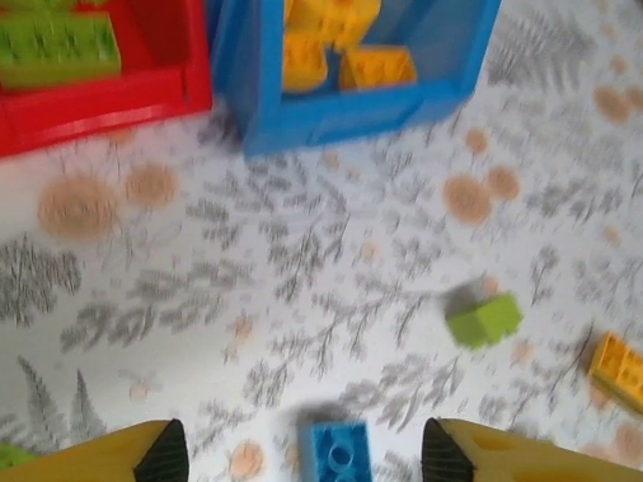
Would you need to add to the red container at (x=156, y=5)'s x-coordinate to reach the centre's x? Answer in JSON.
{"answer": "yes"}
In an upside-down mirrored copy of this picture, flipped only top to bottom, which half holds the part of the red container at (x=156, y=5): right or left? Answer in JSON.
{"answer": "left"}
